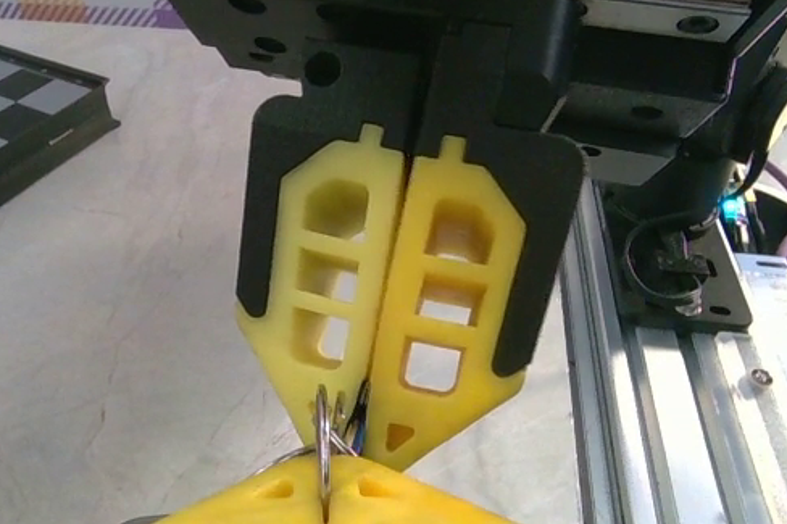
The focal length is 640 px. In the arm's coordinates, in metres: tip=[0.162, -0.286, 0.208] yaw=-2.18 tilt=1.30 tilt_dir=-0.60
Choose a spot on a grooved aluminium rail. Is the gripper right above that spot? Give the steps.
Grooved aluminium rail: at (671, 415)
Going straight down, the gripper lands: below the picture
Gap right in the picture ≈ 0.169 m
Gap up in the picture ≈ 0.137 m
Picture right, in the arm's axes = (cos(yaw), sin(yaw)) = (cos(-2.18), sin(-2.18)) = (-0.572, -0.820)
Picture up, in the arm's axes = (-sin(yaw), cos(yaw)) = (0.820, -0.572)
Move = gap right × picture right + gap up × picture up = 0.169 × (-0.572, -0.820) + 0.137 × (0.820, -0.572) = (0.016, -0.217) m
New position = tip + move = (0.162, -0.286) + (0.016, -0.217) = (0.178, -0.503) m
Length of the move = √(0.016² + (-0.217)²) = 0.218 m
Lined up (within 0.02 m)? 0.218 ≥ 0.02, so no
